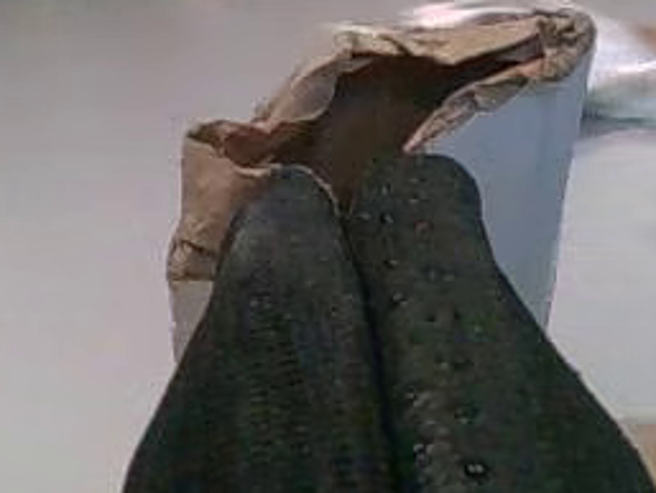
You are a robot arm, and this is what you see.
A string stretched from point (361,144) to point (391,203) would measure 3 centimetres.
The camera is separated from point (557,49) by 12 centimetres.
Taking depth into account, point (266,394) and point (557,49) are 7 centimetres apart.
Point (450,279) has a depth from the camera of 7 centimetres.
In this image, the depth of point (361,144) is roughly 12 centimetres.
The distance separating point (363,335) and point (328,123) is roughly 5 centimetres.
